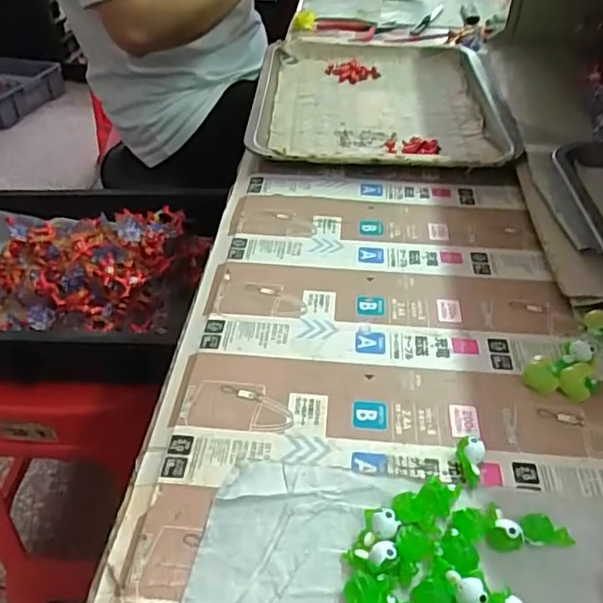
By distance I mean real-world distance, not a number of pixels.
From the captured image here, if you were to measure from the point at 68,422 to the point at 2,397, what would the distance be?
8.2cm

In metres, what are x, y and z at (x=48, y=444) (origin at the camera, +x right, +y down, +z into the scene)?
(-0.308, 0.174, 0.721)

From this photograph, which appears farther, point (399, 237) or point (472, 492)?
point (399, 237)

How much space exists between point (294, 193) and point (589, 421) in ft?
1.00

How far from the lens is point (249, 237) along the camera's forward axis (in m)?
0.48

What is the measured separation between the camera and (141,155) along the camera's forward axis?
111.5 centimetres

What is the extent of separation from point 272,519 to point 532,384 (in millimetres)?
179

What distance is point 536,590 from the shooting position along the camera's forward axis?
269 mm

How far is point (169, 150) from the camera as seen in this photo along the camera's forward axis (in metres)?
1.08

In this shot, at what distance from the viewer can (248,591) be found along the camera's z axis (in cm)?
27.3

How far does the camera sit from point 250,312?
1.356ft

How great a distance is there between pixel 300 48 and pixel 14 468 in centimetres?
100.1

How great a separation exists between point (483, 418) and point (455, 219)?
0.679 feet

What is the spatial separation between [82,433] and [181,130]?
1.870ft

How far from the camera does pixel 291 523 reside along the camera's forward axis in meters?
0.30

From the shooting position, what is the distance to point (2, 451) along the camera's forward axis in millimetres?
732

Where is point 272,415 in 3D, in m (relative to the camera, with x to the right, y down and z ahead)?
(-0.017, 0.067, 0.348)

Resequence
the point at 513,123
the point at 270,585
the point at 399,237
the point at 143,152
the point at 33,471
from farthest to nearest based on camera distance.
the point at 33,471
the point at 143,152
the point at 513,123
the point at 399,237
the point at 270,585

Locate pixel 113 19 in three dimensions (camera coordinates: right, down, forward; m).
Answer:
(-0.265, -0.398, 0.834)

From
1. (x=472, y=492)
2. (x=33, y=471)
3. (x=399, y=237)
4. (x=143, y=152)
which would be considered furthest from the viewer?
(x=33, y=471)

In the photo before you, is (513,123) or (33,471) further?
(33,471)

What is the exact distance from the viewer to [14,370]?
675mm

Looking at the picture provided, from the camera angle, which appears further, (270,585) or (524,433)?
(524,433)
